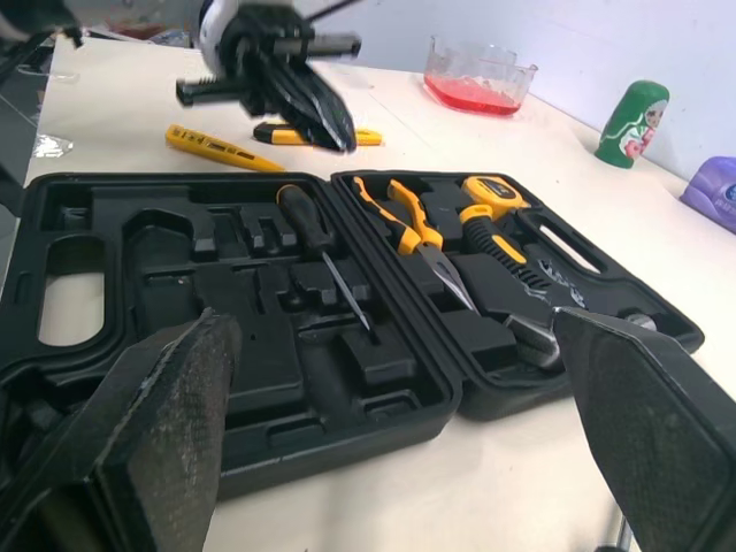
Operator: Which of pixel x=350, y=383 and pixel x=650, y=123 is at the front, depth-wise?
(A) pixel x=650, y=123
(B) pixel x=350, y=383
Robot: B
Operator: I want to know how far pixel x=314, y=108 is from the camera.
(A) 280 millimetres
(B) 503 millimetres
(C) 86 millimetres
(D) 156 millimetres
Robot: A
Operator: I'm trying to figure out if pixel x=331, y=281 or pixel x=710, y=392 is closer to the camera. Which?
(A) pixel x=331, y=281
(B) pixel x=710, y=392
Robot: B
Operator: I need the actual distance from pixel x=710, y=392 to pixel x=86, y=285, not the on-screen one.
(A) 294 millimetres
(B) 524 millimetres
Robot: A
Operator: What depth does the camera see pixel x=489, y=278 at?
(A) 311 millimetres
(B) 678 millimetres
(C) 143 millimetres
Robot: A
